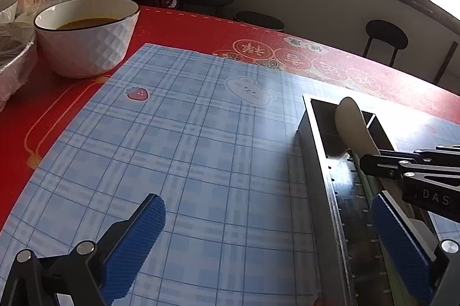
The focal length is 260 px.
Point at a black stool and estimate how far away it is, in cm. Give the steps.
Pixel: (257, 17)
Opposite edges: (235, 14), (284, 25)
Size in the image = sqrt((284 - 235)^2 + (25 - 14)^2) = 50 px
Actual size ≈ 22.4 cm
Distance = focal length * actual size / size in the image = 260 * 22.4 / 50 = 116.5 cm
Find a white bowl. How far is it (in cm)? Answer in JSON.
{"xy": [87, 52], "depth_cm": 22.1}
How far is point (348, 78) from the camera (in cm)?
44.2
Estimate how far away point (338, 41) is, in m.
1.250
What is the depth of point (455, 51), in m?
1.250
